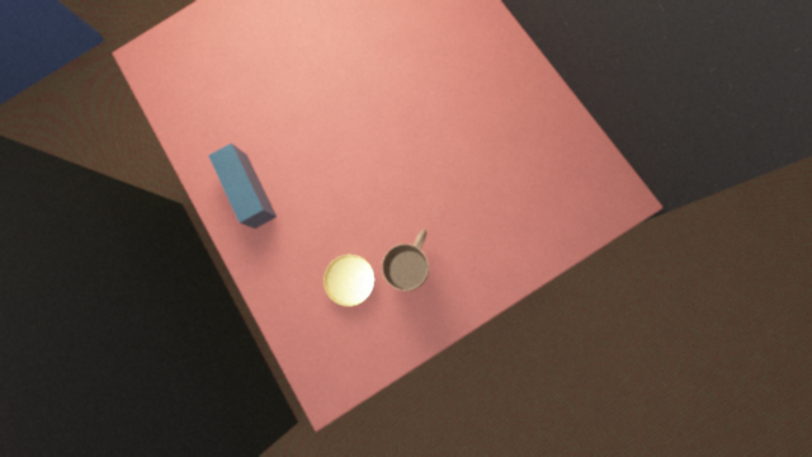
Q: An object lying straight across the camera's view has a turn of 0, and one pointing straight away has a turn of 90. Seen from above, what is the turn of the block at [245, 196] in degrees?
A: 62
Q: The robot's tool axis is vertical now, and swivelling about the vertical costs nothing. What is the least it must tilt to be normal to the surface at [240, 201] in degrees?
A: 0
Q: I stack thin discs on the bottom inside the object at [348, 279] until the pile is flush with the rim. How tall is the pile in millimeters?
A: 16
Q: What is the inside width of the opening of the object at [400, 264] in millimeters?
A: 73
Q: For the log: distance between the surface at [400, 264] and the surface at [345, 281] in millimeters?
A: 106
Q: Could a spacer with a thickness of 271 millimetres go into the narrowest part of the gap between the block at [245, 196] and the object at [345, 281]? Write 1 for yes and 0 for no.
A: 0
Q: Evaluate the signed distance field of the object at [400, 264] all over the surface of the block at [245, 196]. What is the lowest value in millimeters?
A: 238
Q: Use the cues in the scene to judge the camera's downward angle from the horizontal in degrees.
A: 79
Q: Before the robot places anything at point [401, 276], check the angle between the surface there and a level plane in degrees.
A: 1
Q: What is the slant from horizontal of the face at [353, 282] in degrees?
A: 0
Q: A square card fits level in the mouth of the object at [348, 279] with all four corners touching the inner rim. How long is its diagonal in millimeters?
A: 89
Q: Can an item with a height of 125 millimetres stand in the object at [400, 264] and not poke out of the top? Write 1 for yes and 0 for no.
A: 0
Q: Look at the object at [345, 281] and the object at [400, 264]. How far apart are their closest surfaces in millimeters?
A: 27
